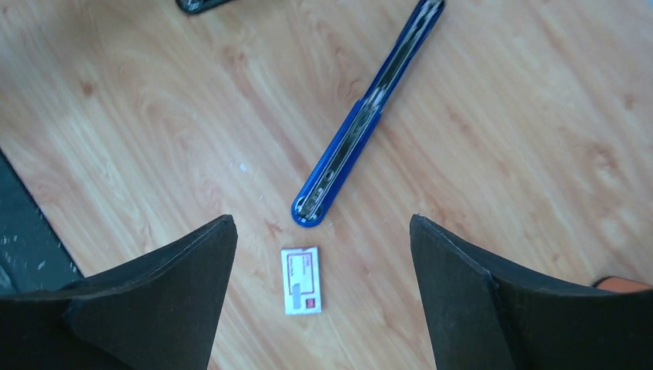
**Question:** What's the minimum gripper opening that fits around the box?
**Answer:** about 3.8 centimeters

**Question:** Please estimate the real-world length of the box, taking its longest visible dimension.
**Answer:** about 6.9 centimeters

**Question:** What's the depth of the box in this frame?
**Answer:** about 35.0 centimeters

